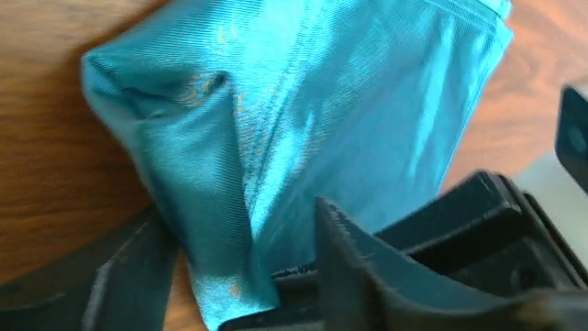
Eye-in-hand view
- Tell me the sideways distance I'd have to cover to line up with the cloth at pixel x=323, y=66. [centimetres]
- 3.0 centimetres right.
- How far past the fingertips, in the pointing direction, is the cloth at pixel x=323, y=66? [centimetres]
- 5.2 centimetres.
